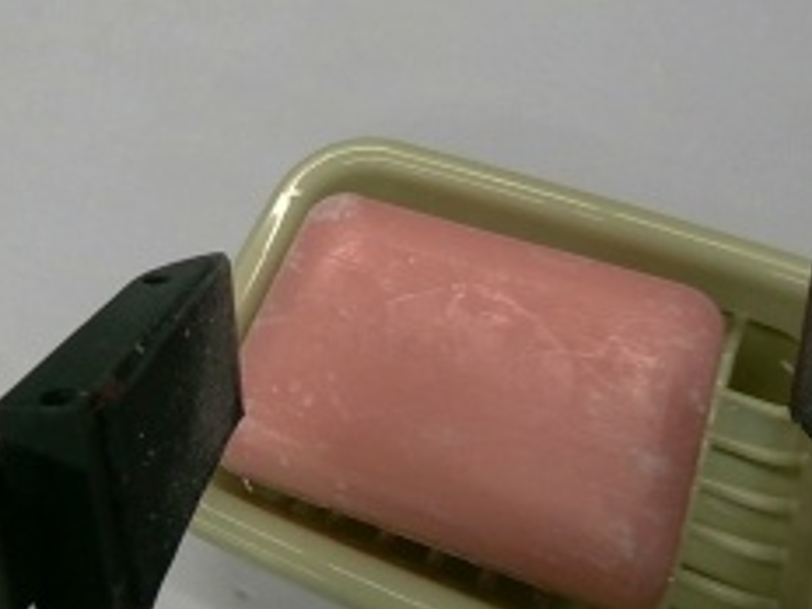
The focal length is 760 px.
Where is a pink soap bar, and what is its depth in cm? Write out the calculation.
Position in the image: (477, 369)
Endpoints: (433, 544), (517, 241)
Span in the image = √((517 - 433)² + (544 - 241)²) = 314 px
Actual span ≈ 5.2 cm
Depth = focal length · actual span / span in the image = 760 · 5.2 / 314 = 12.6 cm
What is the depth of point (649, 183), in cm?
18.9
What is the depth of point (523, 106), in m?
0.202
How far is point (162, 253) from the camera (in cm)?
19.0
